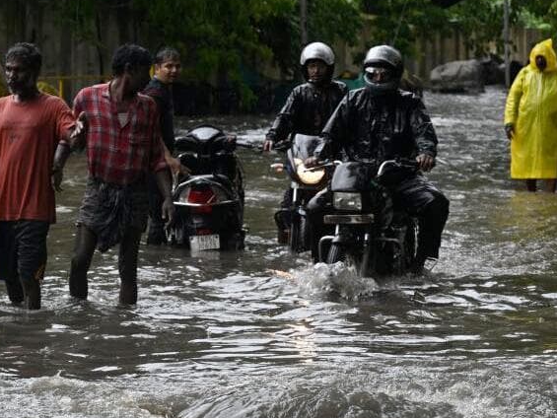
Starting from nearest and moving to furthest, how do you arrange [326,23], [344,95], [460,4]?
[344,95] → [326,23] → [460,4]

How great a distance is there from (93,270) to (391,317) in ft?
9.69

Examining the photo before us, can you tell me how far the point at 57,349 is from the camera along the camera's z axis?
358 inches

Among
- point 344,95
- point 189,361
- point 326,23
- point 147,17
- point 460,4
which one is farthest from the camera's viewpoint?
point 460,4

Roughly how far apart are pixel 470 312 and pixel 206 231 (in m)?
3.26

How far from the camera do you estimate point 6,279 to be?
10.2 metres

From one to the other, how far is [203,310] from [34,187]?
1.38m

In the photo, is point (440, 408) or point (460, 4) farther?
point (460, 4)

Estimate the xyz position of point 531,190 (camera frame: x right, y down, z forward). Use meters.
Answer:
(2.75, -0.20, 18.62)

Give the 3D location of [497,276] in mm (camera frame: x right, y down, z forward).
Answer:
(1509, 466, 11832)

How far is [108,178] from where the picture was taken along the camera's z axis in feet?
33.5

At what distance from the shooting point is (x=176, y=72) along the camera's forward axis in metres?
12.6

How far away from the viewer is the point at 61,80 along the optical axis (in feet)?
92.2

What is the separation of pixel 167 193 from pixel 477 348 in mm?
2286

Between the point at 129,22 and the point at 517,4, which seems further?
the point at 517,4

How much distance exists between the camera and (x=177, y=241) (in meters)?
13.6

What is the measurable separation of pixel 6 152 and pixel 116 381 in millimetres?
2217

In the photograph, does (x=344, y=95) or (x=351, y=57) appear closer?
(x=344, y=95)

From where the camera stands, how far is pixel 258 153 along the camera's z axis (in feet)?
79.6

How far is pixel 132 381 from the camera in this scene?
8.16 metres

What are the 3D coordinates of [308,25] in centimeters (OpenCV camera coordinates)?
(64, -396, 3713)

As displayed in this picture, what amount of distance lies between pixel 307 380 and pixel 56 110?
2915 millimetres

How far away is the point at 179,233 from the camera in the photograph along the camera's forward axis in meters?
13.6
